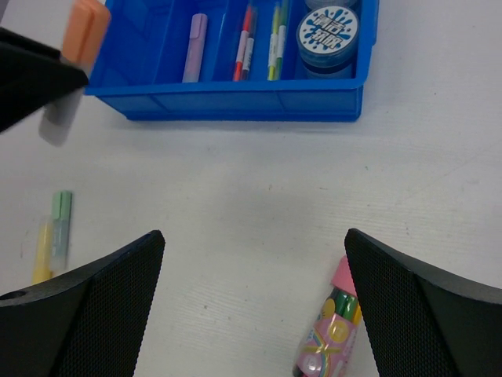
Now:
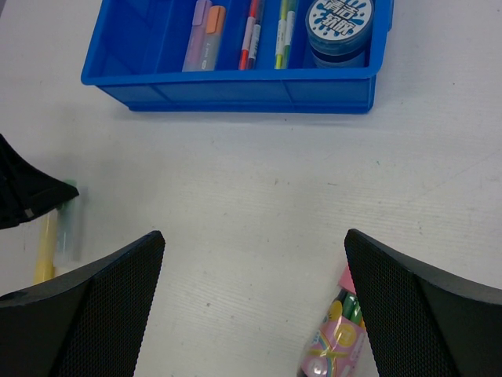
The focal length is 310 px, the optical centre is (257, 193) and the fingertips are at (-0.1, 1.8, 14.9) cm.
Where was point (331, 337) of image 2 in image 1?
[325, 334]
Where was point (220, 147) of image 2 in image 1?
[215, 154]
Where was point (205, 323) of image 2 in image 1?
[202, 325]
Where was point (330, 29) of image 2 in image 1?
[319, 43]
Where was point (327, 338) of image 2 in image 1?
[321, 336]
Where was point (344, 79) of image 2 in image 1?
[333, 90]
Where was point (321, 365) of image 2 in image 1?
[316, 361]
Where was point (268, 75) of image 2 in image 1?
[262, 86]
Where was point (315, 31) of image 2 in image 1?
[305, 45]
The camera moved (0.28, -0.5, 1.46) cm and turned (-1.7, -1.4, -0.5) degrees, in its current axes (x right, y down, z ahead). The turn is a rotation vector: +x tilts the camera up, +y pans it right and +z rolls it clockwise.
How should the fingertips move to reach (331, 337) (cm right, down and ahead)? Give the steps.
Match in image 1: (325, 334)
Lens distortion: small
Without the rotation = (325, 334) rotated by (1.7, 1.4, 0.5) degrees = (331, 324)
Disparity in y = 324 − 337 = -13 px
Pixels from centre = 324 − 193 = 131 px
Depth = (focal length × move down − pixels from centre × move ahead) / disparity = (310 × (-0.5) − 131 × 1.46) / (-13) = (-155 − 191.26) / (-13) = -346.26 / (-13) = 26.6 cm
Right of the camera ≈ 6.4 cm
Down from the camera ≈ 12.5 cm
From the fingertips = (right, down, depth) − fingertips = (6.4, 12.5, 26.6) − (-0.1, 1.8, 14.9) = (6.5, 10.7, 11.7) cm
Between the fingers? no
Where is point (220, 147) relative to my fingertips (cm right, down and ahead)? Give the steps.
Match in image 1: (215, 154)
Lens distortion: small
Without the rotation = (215, 154) rotated by (1.7, 1.4, 0.5) degrees = (223, 144)
Disparity in x = 223 − 220 = 3 px, too small to triangulate
Estimated depth ≈ 39.0 cm
Right of the camera = (x − centre x) × depth / focal length = (220 − 257) × 39.0 / 310 = -4.7 cm
Down from the camera = (y − centre y) × depth / focal length = (147 − 193) × 39.0 / 310 = -5.8 cm
From the fingertips = (right, down, depth) − fingertips = (-4.7, -5.8, 39.0) − (-0.1, 1.8, 14.9) = (-4.6, -7.6, 24.1) cm
Between the fingers? no
